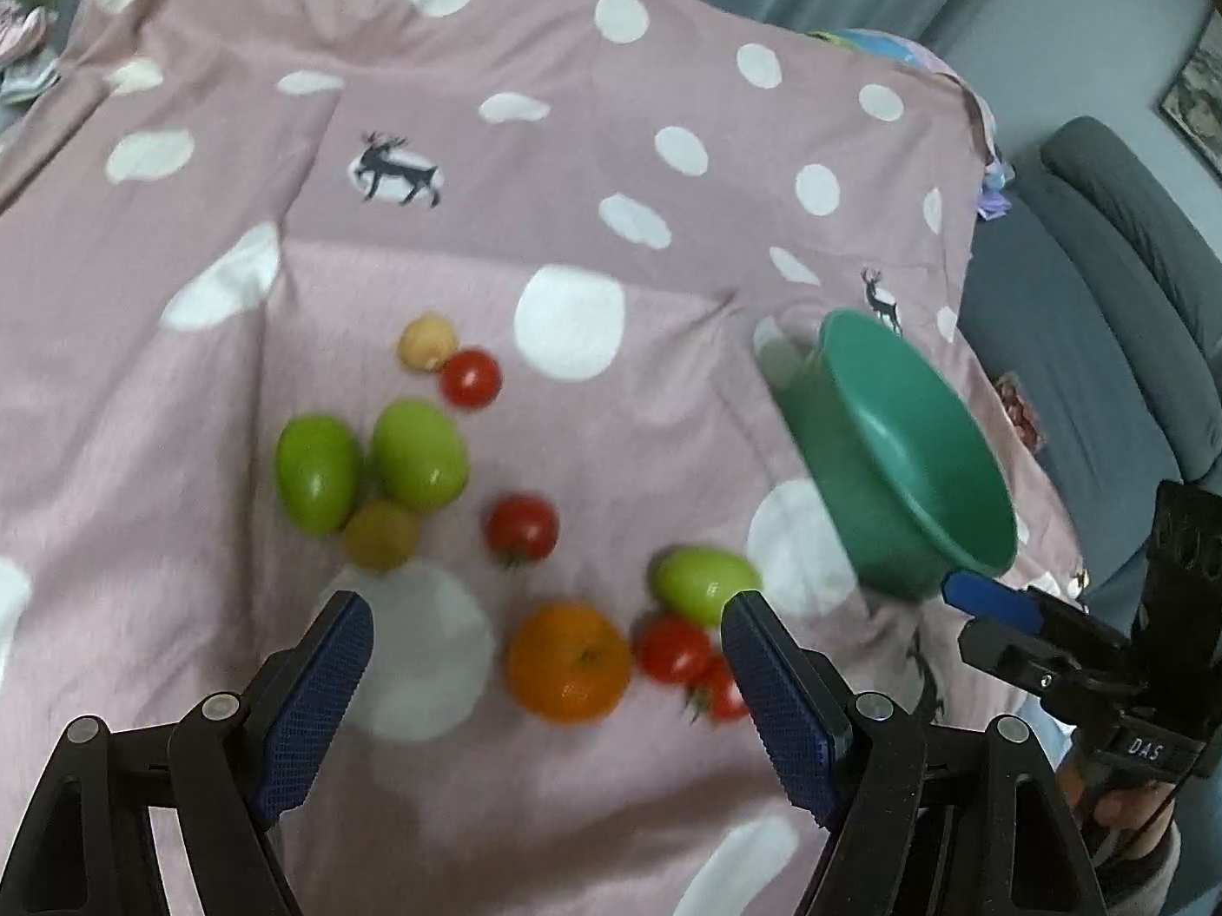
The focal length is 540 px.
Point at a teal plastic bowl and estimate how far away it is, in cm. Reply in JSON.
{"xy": [933, 524], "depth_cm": 21.4}
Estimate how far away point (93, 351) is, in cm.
18.0
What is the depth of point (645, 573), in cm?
23.5
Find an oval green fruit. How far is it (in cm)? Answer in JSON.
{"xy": [696, 579], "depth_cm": 21.2}
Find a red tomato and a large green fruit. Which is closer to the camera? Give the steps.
Red tomato: at (469, 379), depth ≈ 23.7 cm
Large green fruit: at (416, 445), depth ≈ 19.4 cm
Comparison: 19.4 < 23.7
Closer: large green fruit
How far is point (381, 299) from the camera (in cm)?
24.8
